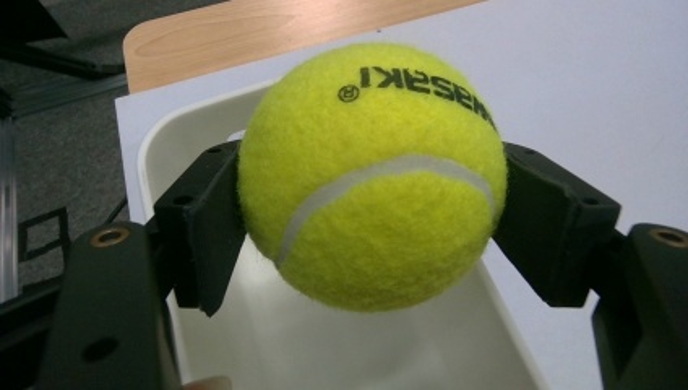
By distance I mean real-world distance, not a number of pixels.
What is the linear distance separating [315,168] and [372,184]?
0.041 feet

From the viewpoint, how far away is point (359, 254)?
7.5 cm

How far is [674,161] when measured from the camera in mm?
230

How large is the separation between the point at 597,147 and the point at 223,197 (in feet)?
0.83

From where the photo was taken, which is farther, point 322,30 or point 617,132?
point 322,30

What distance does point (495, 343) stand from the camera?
0.12m

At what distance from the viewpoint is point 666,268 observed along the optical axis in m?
0.06

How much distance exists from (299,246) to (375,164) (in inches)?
1.00

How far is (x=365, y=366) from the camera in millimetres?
179

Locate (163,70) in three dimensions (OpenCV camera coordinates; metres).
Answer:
(-0.150, -0.103, 0.292)

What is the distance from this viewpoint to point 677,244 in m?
0.07

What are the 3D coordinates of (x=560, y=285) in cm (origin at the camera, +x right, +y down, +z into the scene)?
(5.1, 2.1, 8.2)

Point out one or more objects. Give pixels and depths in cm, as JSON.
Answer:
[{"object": "yellow tennis ball", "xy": [372, 174], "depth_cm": 7.1}]

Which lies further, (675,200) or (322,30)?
(322,30)

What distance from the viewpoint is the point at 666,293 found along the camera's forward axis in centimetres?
5.7

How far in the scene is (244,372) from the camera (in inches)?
6.61

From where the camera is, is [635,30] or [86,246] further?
[635,30]
